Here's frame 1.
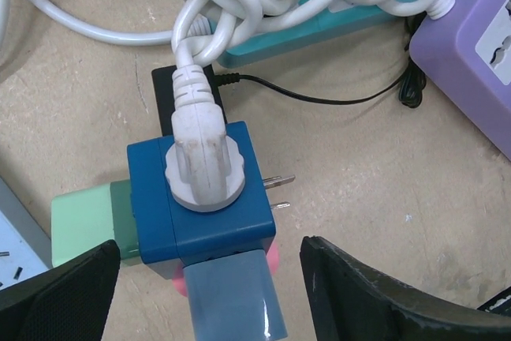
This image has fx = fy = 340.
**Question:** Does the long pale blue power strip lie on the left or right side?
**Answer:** right

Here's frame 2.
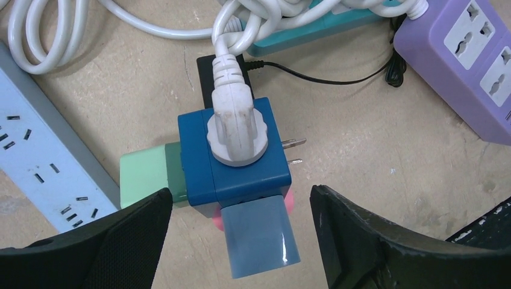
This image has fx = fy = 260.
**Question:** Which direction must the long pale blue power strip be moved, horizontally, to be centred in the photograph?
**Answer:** left

